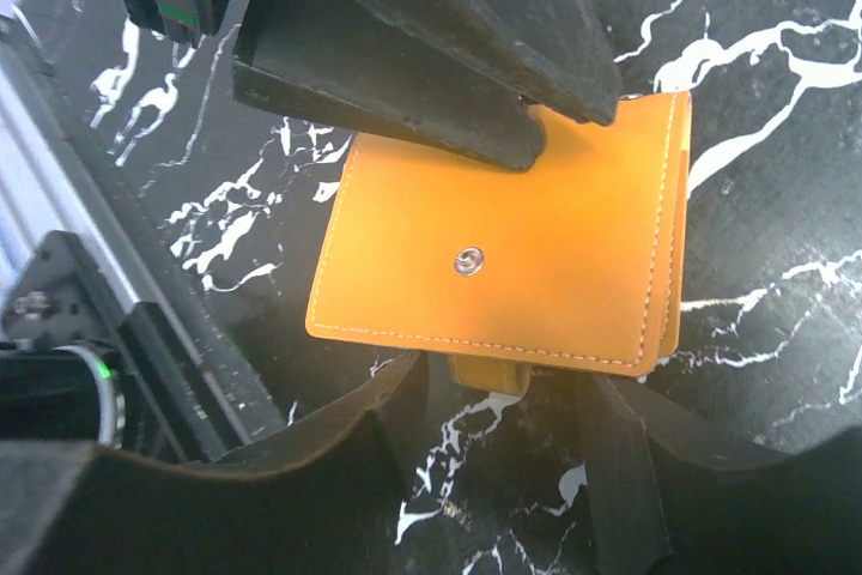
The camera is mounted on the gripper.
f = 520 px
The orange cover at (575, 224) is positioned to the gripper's right.
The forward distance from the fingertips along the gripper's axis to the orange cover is 0.7 in.
